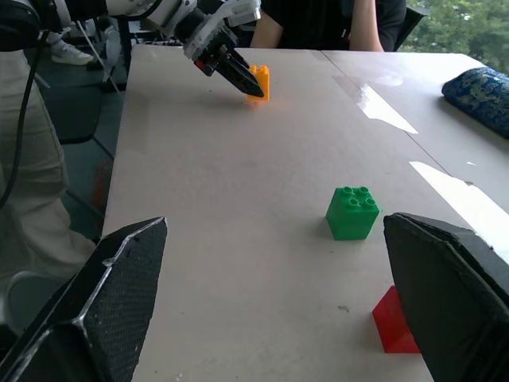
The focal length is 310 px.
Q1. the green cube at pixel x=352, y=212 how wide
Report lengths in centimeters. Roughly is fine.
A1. Approximately 4 cm.

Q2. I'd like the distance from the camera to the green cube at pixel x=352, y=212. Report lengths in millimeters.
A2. The camera is 245 mm from the green cube at pixel x=352, y=212.

